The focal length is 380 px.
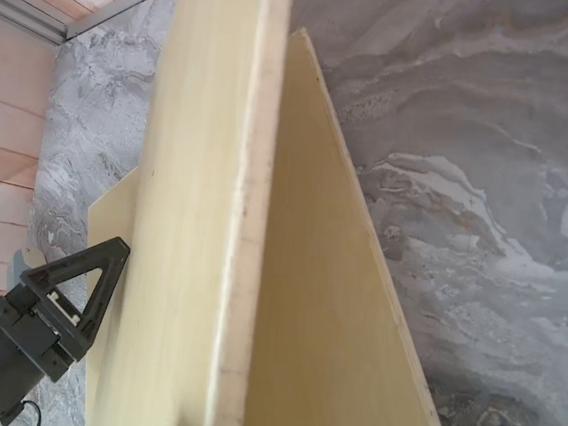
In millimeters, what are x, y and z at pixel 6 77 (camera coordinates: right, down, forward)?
(-467, -216, 565)

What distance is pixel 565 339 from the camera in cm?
20.8

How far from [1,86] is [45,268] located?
51.0 cm

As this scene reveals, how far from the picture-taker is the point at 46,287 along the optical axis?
23.1 centimetres

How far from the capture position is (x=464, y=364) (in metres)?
0.226

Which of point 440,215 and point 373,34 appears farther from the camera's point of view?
point 373,34

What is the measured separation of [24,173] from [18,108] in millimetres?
104

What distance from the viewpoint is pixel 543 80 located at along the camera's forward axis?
0.232m

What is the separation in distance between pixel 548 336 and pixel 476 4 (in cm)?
17.4

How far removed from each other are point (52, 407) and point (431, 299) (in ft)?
1.690

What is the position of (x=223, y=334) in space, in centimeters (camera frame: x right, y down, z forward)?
(-1.2, 2.3, 7.2)

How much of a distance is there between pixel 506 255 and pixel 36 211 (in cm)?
63.8

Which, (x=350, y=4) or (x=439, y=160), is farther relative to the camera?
(x=350, y=4)

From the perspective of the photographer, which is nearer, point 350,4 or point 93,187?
point 350,4

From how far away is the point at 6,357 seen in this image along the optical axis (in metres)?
0.212

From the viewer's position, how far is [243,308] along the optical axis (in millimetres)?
75

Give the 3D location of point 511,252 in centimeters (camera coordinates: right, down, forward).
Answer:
(11.3, 2.0, 22.5)

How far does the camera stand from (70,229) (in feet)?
1.621

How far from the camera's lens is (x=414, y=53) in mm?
270

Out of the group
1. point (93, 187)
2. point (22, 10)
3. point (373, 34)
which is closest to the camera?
point (373, 34)

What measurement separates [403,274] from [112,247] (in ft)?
0.652

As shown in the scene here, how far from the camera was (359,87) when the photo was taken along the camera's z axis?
286 mm

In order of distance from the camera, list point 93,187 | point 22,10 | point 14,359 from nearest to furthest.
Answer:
1. point 14,359
2. point 93,187
3. point 22,10
